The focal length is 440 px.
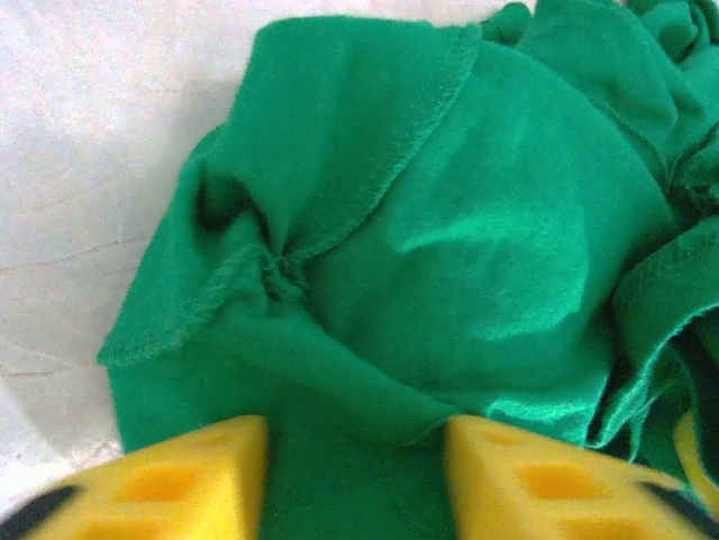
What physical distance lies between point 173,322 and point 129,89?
0.176ft

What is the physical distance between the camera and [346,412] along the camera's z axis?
0.083 meters

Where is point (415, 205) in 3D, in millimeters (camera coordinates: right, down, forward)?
(12, -13, 88)

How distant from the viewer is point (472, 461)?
77mm

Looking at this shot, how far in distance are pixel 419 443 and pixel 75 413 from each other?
78 millimetres

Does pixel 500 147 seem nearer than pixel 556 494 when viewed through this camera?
No

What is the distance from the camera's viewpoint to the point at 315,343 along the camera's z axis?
0.272 feet

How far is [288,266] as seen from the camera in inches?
3.50

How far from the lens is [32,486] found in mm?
98

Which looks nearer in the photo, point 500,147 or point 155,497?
point 155,497

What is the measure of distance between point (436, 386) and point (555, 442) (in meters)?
0.024

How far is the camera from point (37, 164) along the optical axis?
0.089 m

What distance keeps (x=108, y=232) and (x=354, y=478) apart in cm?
7.4

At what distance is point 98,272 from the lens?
0.098 meters

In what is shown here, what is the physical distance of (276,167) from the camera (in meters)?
0.087

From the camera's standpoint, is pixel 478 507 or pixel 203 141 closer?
pixel 478 507

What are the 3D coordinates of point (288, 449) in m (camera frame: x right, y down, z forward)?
(-0.012, 0.034, 0.085)
